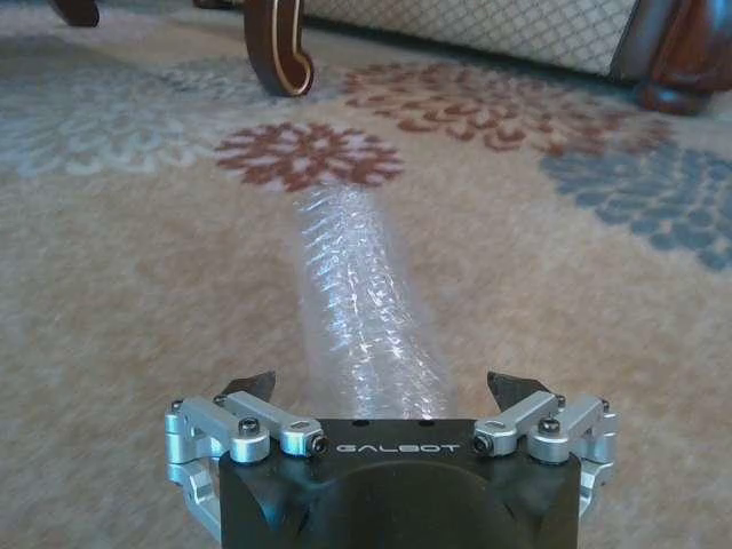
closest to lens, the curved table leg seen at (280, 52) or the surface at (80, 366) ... the surface at (80, 366)
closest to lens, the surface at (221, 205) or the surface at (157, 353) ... the surface at (157, 353)
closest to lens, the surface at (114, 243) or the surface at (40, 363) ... the surface at (40, 363)
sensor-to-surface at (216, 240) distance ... 37.3cm
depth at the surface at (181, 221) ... 39.4cm
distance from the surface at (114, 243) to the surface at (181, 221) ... 5.8cm
